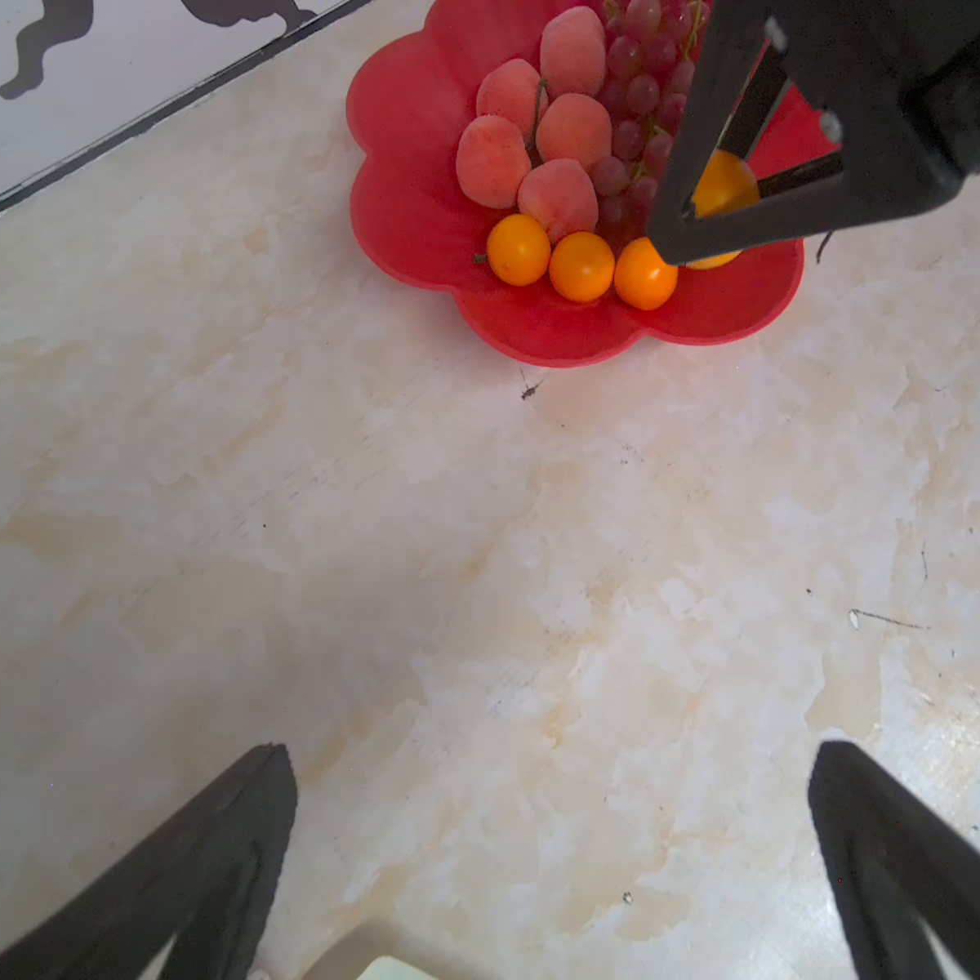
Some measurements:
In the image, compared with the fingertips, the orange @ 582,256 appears higher.
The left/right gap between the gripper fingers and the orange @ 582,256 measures 2.2 cm right.
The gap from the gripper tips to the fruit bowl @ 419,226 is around 26.2 cm.
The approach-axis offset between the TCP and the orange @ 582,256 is 22.5 cm.
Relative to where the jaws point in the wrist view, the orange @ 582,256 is 5.2 cm up.
